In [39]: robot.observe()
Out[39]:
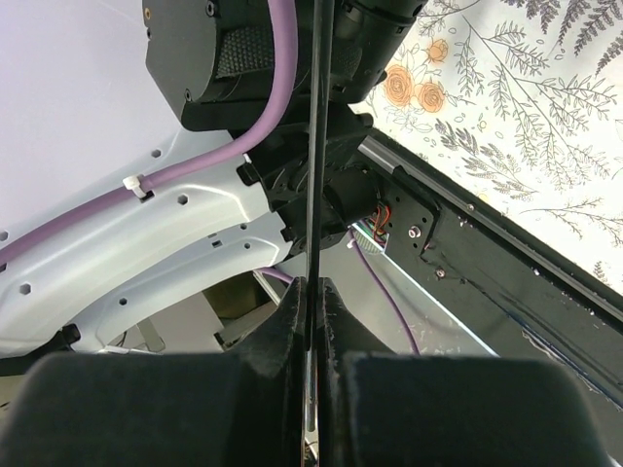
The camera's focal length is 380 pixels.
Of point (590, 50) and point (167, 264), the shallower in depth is point (590, 50).
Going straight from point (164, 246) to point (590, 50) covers 29 cm.
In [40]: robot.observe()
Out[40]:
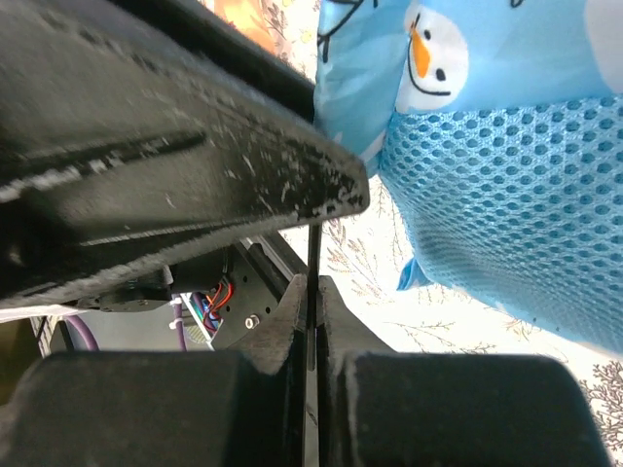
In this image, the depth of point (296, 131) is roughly 7 cm.
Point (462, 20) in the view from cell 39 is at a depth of 29 cm.
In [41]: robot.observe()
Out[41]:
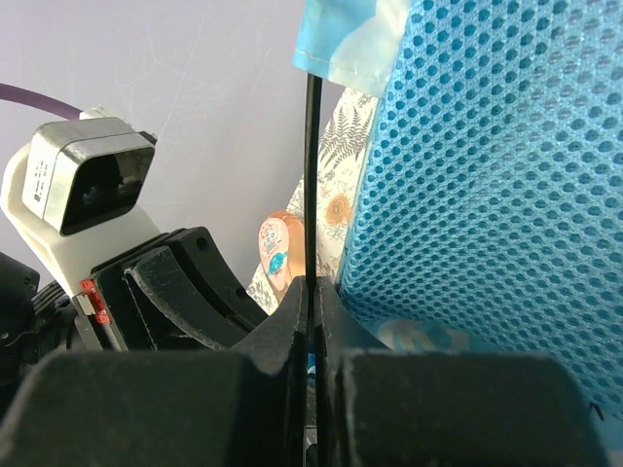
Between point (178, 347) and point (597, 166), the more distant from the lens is point (178, 347).
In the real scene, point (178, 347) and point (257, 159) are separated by 49 cm, point to point.
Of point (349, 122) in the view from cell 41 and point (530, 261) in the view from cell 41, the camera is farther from point (349, 122) in the view from cell 41.
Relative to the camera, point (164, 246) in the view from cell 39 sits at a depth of 22 cm.
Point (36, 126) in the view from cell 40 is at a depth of 7 cm.
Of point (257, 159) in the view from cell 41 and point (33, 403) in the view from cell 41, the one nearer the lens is point (33, 403) in the view from cell 41.
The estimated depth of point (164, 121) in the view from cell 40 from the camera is 7 cm.
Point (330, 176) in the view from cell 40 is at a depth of 8 cm.
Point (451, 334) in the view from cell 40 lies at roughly 25 cm from the camera.
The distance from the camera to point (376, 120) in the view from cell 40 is 9 cm.
